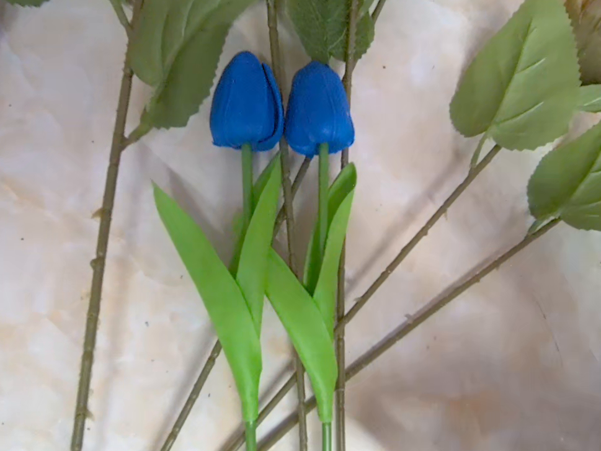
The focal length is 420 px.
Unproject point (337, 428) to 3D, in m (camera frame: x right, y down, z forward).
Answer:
(0.020, 0.105, 0.223)

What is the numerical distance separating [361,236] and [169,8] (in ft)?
0.48

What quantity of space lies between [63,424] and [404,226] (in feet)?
0.68

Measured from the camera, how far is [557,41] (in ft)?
0.82

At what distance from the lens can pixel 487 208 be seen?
0.950ft

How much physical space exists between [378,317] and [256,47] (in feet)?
0.53

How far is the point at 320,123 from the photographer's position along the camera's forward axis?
20.0cm

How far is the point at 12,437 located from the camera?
16.8cm

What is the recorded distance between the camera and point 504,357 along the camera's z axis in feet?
0.91

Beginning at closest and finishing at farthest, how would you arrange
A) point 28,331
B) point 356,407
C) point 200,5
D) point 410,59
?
point 28,331, point 200,5, point 356,407, point 410,59

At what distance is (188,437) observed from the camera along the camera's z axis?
0.637 ft

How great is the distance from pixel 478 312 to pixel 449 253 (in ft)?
0.14

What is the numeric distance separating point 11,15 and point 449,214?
258mm

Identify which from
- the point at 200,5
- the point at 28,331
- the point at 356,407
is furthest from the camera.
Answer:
the point at 356,407

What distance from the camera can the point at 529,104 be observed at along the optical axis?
256mm

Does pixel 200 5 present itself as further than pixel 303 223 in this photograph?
No

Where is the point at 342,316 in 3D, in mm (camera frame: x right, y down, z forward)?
(23, 49, 232)

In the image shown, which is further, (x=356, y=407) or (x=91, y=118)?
(x=356, y=407)

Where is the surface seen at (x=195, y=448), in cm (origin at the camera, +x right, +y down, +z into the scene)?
(-5.1, 10.2, 19.4)

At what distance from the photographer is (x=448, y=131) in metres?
0.29

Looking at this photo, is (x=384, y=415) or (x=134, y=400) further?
(x=384, y=415)

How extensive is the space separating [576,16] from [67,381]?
1.126 ft

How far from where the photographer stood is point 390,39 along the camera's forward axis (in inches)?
11.04
